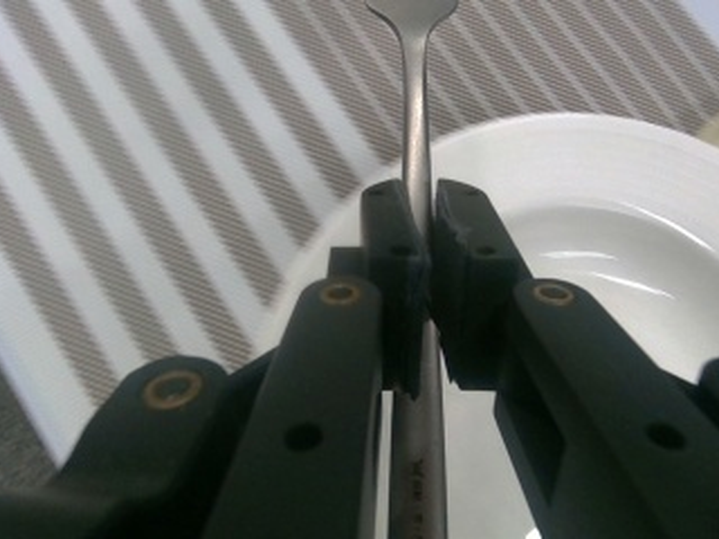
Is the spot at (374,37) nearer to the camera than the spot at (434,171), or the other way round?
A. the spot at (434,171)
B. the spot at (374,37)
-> A.
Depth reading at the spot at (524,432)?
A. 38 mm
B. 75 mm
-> B.
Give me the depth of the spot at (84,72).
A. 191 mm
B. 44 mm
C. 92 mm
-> A.
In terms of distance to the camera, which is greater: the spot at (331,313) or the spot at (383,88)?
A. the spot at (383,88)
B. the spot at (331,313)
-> A.
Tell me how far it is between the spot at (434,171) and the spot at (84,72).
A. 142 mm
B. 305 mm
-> A.
